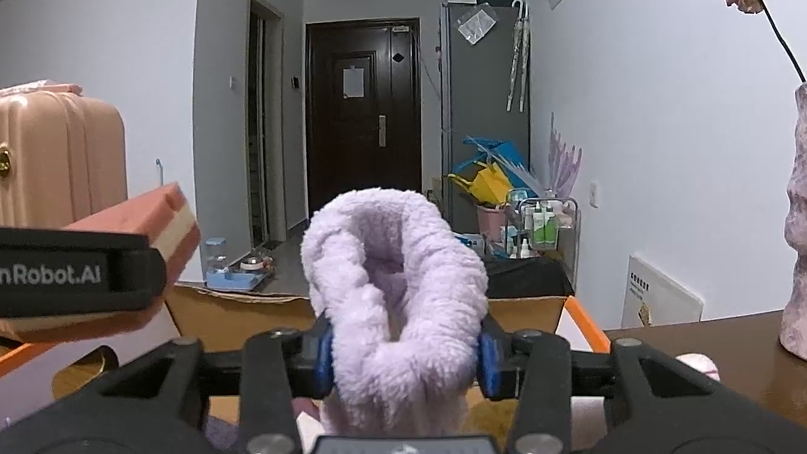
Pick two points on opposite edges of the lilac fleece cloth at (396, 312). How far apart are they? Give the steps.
Physical size ≈ 4.2 cm
Opposite edges: (330, 321), (486, 302)
Apparent size = √((486 − 330)² + (321 − 302)²) = 157 px
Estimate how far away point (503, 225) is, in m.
2.314
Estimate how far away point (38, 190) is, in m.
0.286
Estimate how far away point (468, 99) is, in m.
2.801
